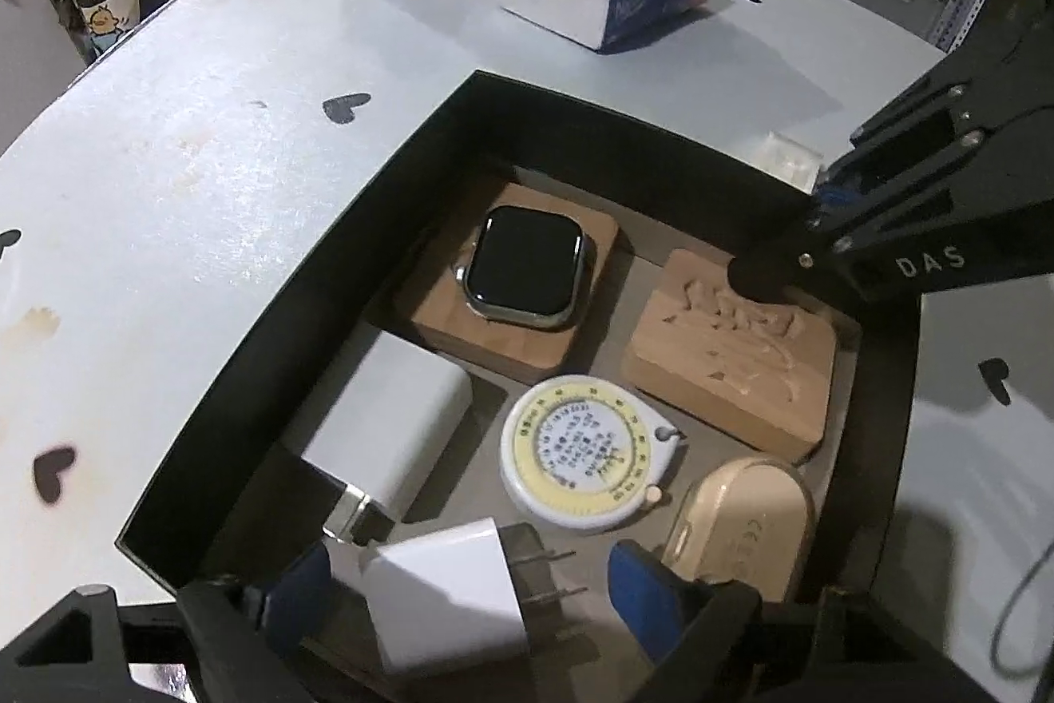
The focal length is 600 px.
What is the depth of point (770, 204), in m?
0.177
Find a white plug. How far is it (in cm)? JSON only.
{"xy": [446, 597], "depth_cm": 16.1}
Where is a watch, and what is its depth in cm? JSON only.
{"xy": [524, 268], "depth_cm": 19.6}
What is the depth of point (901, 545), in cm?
18.5
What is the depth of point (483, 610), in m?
0.160
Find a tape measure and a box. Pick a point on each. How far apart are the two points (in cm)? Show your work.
Tape measure: at (582, 451), depth ≈ 18.5 cm
Box: at (310, 276), depth ≈ 16.5 cm
Gap in the image plane ≈ 9.7 cm
Depth gap = 18.5 − 16.5 = 2.0 cm
Total distance = √(gap in the image plane² + depth gap²) = √(9.7² + 2.0²) = 9.9 cm
